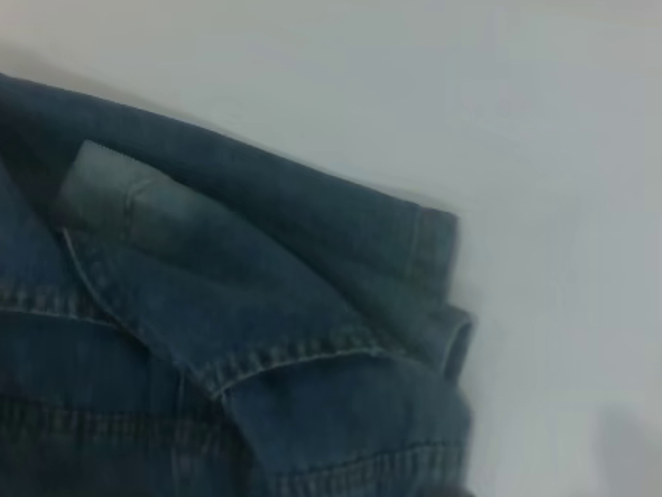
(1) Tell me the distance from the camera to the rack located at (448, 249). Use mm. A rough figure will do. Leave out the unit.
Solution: Not in frame
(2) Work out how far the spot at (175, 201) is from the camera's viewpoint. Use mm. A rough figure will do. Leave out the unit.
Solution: 421
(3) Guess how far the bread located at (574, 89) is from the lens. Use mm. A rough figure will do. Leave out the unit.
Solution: Bread not visible
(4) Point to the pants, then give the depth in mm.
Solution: (159, 380), 381 mm
